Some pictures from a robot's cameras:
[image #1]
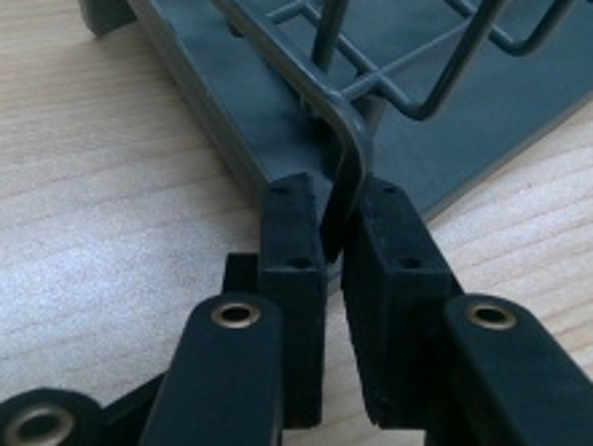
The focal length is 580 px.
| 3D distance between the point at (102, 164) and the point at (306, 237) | 7.2 centimetres |
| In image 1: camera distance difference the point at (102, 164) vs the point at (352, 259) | 4.4 centimetres |
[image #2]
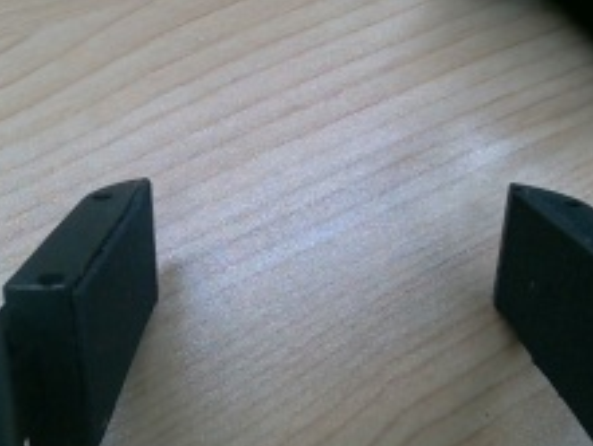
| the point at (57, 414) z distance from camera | 6.7 centimetres |
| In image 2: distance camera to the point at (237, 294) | 10.7 centimetres |
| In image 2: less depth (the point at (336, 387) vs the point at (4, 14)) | the point at (336, 387) |
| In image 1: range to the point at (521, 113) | 13.3 centimetres |
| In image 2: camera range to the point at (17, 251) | 10.8 centimetres |
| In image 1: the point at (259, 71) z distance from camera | 11.2 centimetres |
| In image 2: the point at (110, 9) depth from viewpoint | 13.7 centimetres |
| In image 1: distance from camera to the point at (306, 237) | 8.0 centimetres |
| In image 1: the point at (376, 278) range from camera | 7.7 centimetres |
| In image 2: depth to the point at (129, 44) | 13.2 centimetres |
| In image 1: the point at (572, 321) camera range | 13.6 centimetres |
